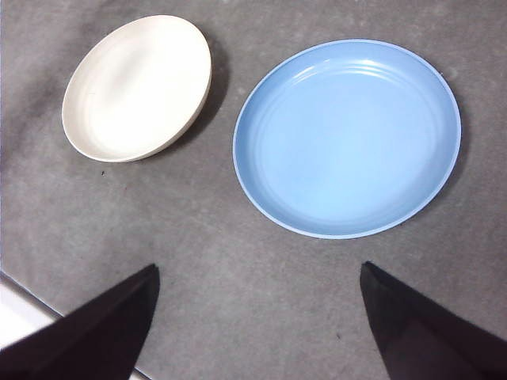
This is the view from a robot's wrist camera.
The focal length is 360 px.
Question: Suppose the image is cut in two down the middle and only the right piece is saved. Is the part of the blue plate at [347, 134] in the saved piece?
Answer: Yes

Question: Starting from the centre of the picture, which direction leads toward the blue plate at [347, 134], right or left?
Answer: Right

